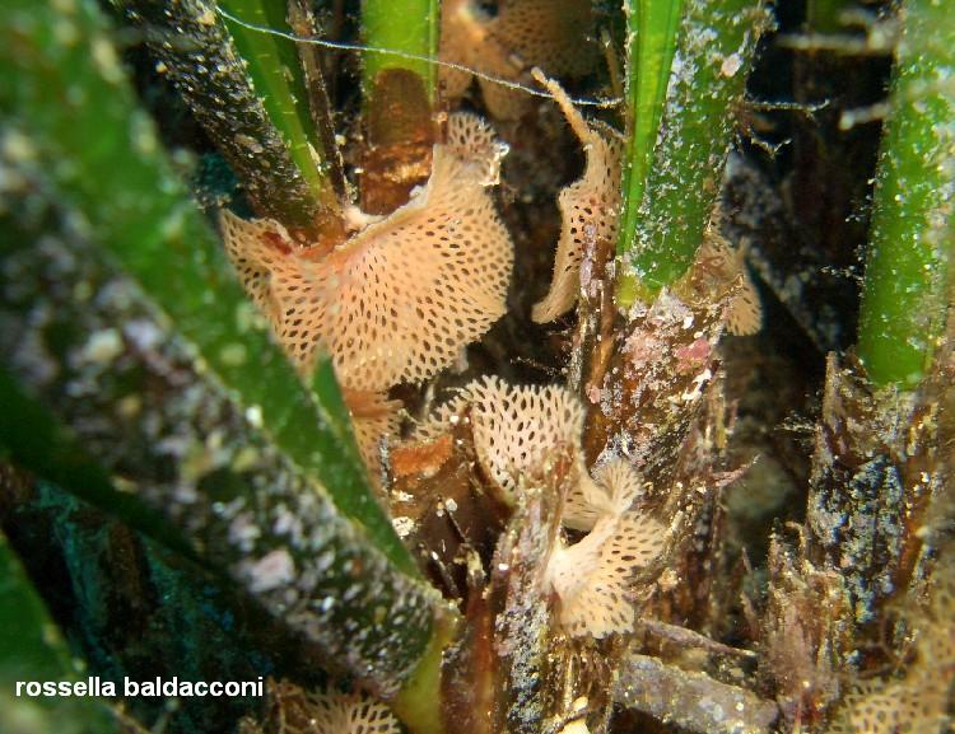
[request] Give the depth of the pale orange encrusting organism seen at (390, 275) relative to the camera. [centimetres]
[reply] Around 8.7cm.
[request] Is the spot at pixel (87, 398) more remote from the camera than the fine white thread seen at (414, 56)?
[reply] Nope.
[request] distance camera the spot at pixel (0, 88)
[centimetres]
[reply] Around 4.4cm.
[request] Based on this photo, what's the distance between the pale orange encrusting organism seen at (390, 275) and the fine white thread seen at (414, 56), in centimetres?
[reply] Around 2.2cm.
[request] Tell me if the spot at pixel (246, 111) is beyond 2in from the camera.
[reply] Yep.
